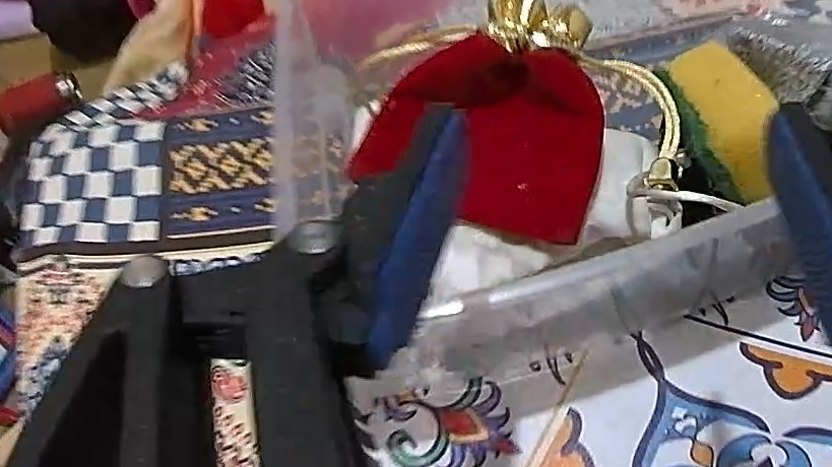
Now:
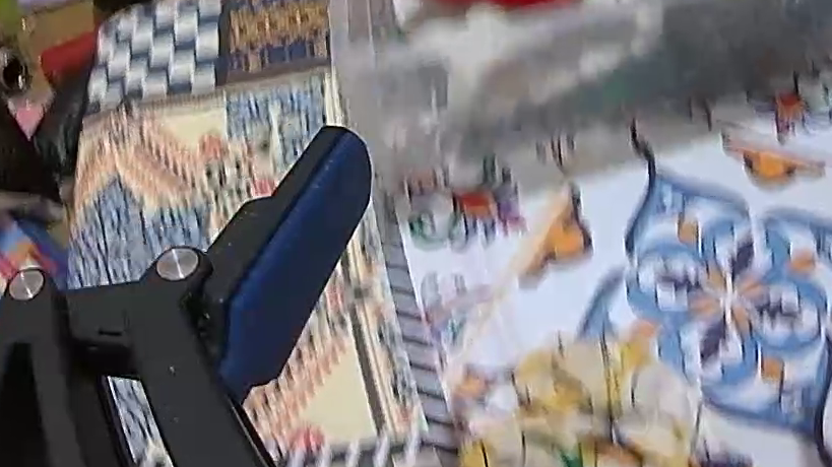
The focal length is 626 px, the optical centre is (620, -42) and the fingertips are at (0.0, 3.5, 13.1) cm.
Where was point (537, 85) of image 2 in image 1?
[530, 301]
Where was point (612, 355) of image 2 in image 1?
out of view
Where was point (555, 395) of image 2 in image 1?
out of view
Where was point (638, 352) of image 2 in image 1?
out of view
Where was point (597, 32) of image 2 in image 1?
[601, 247]
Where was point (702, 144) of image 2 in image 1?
[717, 353]
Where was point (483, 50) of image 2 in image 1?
[467, 282]
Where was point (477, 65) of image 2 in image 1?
[461, 293]
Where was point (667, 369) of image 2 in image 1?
out of view
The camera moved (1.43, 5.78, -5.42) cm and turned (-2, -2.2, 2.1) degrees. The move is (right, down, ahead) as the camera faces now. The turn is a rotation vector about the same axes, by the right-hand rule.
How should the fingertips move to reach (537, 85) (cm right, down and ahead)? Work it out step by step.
Same point in image 1: (530, 301)
Lens distortion: too large to triangulate
Depth ≈ 21.8 cm
Right of the camera = (x - centre x) * depth / focal length = (537 - 620) * 21.8 / 626 = -2.9 cm
Down from the camera = (y - centre y) * depth / focal length = (85 - (-42)) * 21.8 / 626 = 4.4 cm
Offset = (right, down, depth) - fingertips = (-2.9, 4.4, 21.8) - (0.0, 3.5, 13.1) = (-2.9, 0.9, 8.7) cm
Between the fingers? no
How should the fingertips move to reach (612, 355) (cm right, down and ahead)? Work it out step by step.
Same point in image 1: out of view, so can't triangulate
Depth ≈ 16.3 cm
Right of the camera ≈ -0.2 cm
Down from the camera ≈ 12.1 cm
Offset = (right, down, depth) - fingertips = (-0.2, 12.1, 16.3) - (0.0, 3.5, 13.1) = (-0.2, 8.6, 3.2) cm
Between the fingers? no
